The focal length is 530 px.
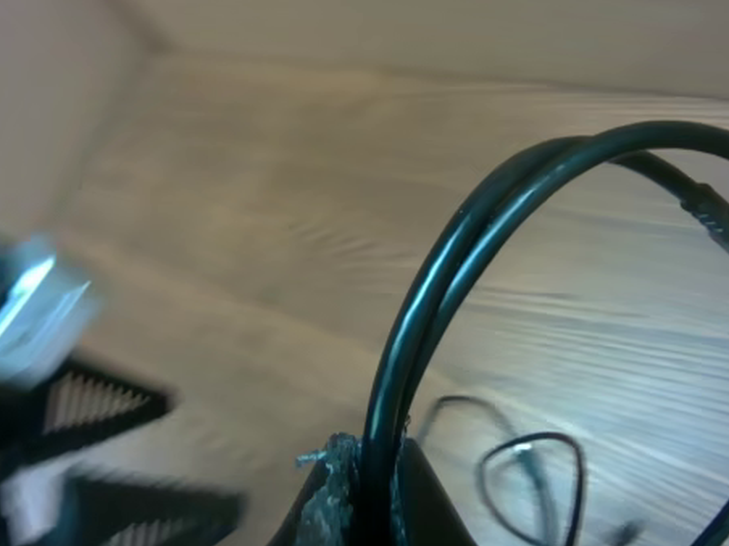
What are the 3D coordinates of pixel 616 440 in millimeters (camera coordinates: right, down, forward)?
(230, 153, 465)

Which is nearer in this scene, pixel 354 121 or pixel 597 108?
pixel 597 108

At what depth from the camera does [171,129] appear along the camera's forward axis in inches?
35.21

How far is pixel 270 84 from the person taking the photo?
836 millimetres

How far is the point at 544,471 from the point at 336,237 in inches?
14.35

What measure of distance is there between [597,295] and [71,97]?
2.877 ft

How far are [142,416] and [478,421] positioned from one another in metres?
0.338

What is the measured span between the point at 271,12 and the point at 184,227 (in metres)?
0.335

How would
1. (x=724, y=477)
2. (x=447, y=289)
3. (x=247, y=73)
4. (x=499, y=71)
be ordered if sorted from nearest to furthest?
(x=447, y=289) < (x=724, y=477) < (x=499, y=71) < (x=247, y=73)

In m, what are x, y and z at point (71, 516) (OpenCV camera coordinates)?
(-0.089, 0.074, 0.163)

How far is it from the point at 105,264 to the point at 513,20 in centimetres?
68.2

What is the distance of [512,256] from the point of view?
569 millimetres

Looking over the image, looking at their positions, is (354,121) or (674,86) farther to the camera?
(354,121)

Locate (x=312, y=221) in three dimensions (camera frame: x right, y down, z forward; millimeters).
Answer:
(-69, -69, 701)

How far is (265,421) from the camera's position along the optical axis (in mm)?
618

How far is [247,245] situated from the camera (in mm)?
730

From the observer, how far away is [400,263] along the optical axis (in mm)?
623

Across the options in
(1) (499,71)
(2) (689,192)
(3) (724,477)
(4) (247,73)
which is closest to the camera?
(2) (689,192)

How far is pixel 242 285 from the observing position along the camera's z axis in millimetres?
708

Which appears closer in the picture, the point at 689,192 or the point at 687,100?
the point at 689,192

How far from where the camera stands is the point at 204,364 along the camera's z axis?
2.246 feet

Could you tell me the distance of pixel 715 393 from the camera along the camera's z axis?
44.6 cm

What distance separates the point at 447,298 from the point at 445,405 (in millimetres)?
483
